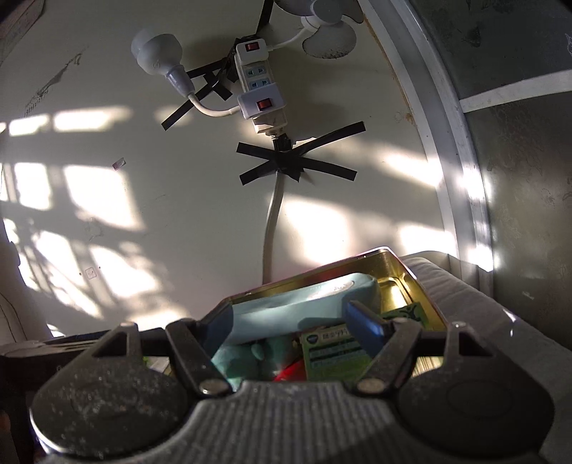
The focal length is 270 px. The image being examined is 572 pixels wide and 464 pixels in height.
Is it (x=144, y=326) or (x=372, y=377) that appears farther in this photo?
(x=144, y=326)

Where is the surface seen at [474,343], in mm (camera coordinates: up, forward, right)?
(-32, 69, 60)

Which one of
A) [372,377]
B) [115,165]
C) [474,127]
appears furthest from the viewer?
[115,165]

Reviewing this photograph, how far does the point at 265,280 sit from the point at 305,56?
42.4 cm

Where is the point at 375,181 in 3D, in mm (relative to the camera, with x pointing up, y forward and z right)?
(115, 451, 147)

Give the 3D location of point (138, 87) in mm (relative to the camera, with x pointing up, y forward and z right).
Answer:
(312, 388, -303)

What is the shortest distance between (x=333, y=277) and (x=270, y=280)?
12.3 centimetres

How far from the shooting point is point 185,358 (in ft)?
0.223

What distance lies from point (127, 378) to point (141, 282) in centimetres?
51.9

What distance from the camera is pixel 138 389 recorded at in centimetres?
4.8

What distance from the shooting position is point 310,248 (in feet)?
1.569

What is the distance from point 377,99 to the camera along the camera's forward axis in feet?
1.354

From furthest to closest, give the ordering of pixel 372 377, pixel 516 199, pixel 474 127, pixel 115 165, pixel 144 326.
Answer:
pixel 144 326, pixel 115 165, pixel 474 127, pixel 516 199, pixel 372 377

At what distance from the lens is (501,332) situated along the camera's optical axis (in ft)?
0.676

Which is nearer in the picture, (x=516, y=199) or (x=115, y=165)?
(x=516, y=199)

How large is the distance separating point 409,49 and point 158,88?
46.6cm

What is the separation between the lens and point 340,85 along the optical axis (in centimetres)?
40.6

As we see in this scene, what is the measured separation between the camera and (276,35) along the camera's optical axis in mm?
376

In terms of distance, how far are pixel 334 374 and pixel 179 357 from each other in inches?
7.04

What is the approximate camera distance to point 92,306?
1.652ft

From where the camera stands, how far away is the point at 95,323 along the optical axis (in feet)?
1.695

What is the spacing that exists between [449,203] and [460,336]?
0.432 m
